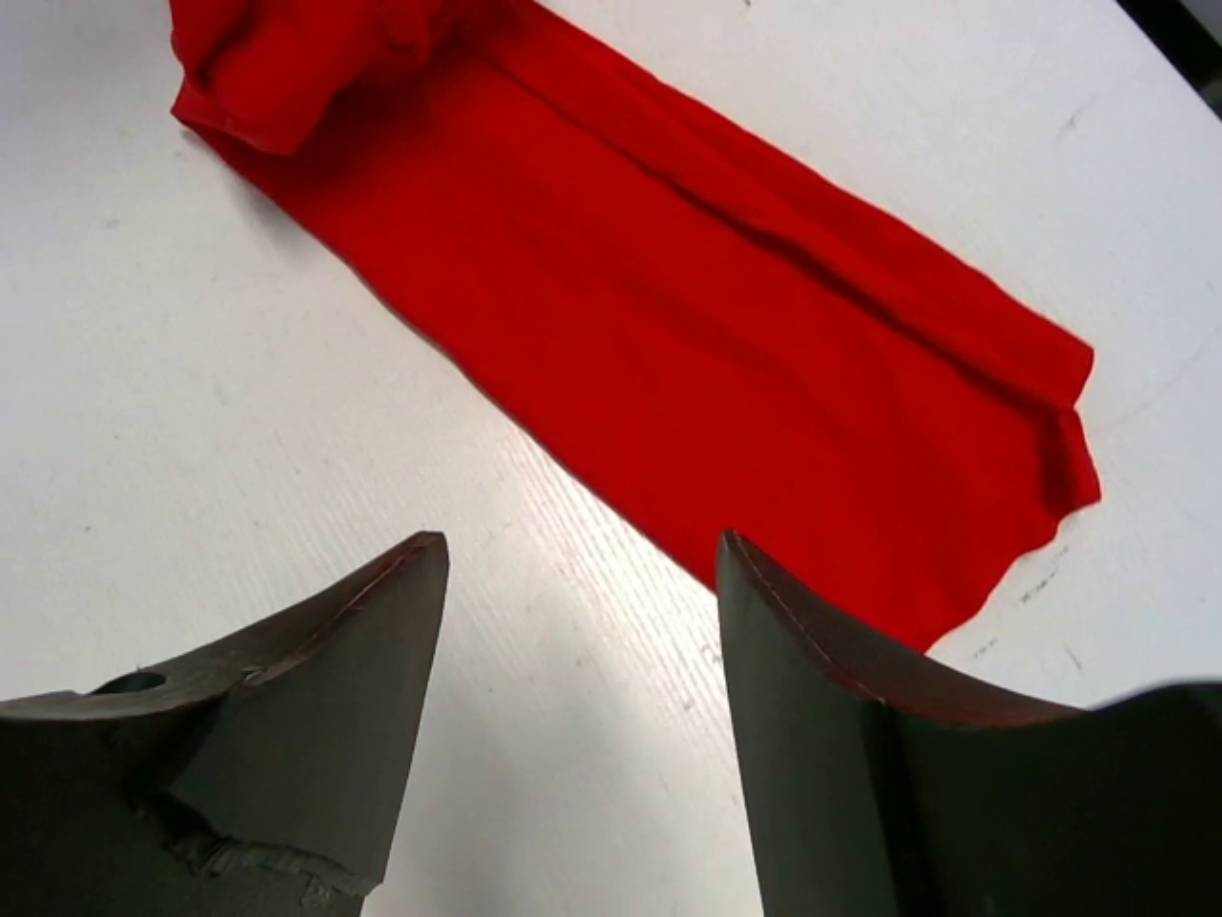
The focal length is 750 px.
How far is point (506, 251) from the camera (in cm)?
33.4
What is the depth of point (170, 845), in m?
0.061
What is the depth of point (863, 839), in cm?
6.7
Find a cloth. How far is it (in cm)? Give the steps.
Position in the image: (728, 342)
Edge pixels: (521, 424), (720, 118)
Size in pixels = √((720 − 521)² + (424 − 118)²) = 365 px
Physical size ≈ 17.3 cm
Distance from the camera = focal length × physical size / size in pixels = 750 × 17.3 / 365 = 35.5 cm
